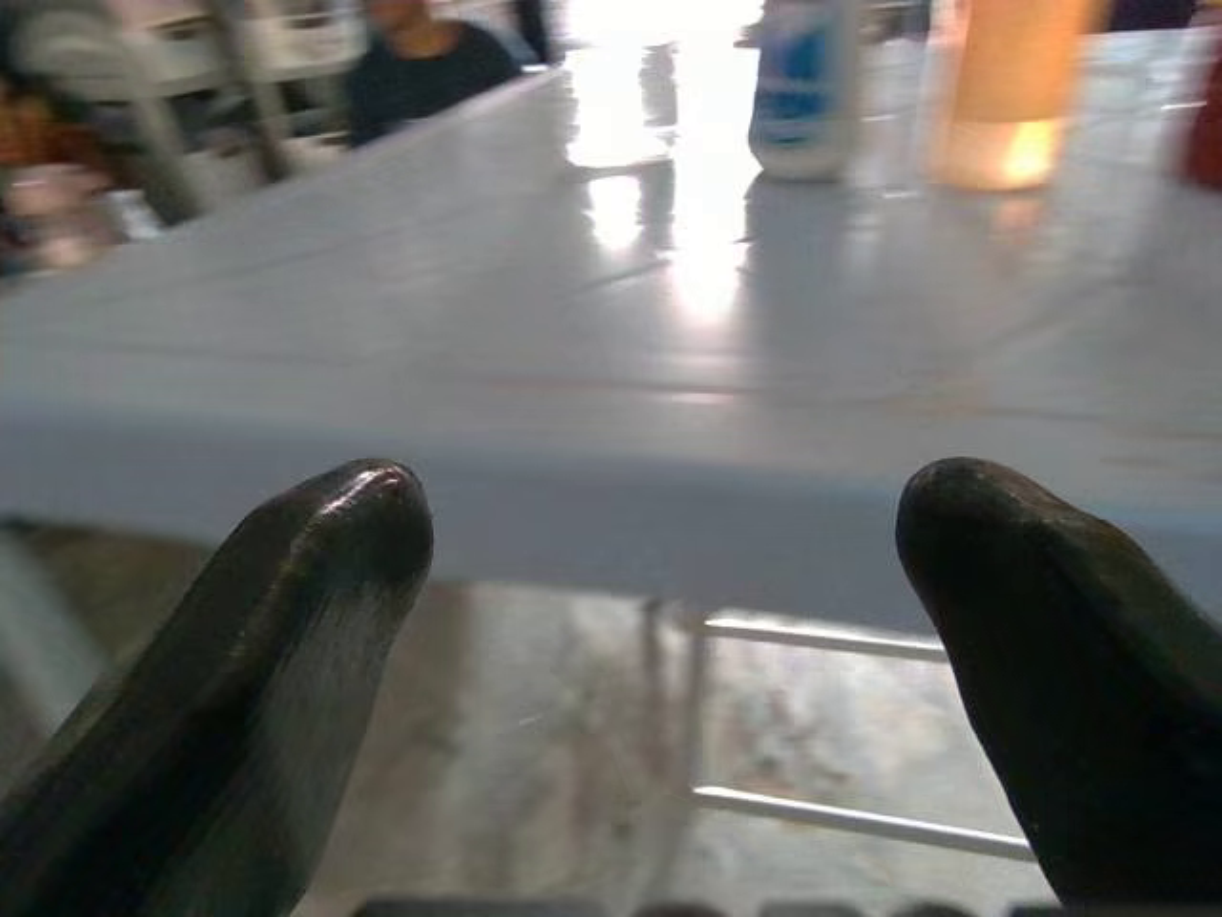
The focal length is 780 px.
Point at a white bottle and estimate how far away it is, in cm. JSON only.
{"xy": [810, 88], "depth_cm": 32.1}
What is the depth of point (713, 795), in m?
0.874
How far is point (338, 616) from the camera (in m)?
0.075
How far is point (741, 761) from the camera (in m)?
0.908
